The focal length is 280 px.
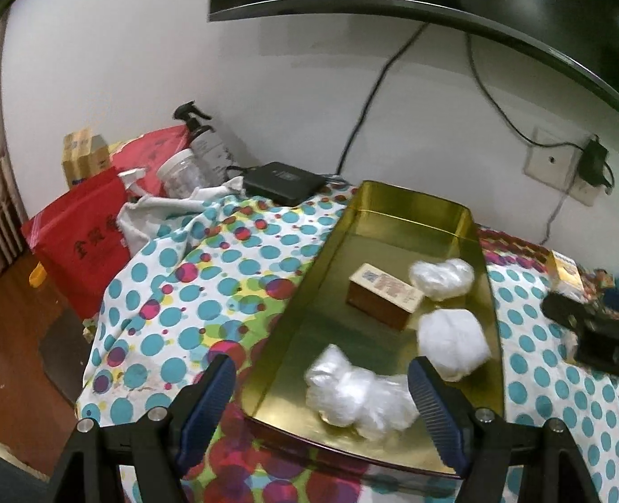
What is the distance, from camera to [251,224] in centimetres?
35.3

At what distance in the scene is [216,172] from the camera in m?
0.449

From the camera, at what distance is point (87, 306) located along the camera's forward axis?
0.276 metres

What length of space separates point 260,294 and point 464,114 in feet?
1.265

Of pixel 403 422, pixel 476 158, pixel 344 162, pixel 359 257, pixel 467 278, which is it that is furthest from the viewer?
pixel 344 162

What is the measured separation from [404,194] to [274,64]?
0.309 metres

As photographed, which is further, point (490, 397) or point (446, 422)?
point (490, 397)

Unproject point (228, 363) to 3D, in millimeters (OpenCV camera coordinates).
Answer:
(-32, 44, 99)

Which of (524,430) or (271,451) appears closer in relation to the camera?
(524,430)

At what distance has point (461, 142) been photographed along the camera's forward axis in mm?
361

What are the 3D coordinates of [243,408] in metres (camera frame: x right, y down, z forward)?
(-0.037, 0.083, 0.127)

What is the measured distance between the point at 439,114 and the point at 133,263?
471 millimetres

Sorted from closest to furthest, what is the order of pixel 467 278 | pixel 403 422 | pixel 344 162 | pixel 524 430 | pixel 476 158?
pixel 524 430 → pixel 403 422 → pixel 467 278 → pixel 476 158 → pixel 344 162

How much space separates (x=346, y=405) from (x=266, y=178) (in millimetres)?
363

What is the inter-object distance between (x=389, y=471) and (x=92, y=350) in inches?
14.40

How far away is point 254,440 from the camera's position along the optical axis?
0.148 meters

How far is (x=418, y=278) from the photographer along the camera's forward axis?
237 millimetres

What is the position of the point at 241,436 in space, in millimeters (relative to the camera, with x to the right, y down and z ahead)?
(-47, 122, 150)

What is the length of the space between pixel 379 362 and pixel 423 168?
33.4cm

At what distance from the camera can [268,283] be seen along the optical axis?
0.274 m

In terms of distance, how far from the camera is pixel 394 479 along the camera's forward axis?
0.363 feet

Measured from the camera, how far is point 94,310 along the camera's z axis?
283mm

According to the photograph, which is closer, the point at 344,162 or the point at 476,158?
the point at 476,158
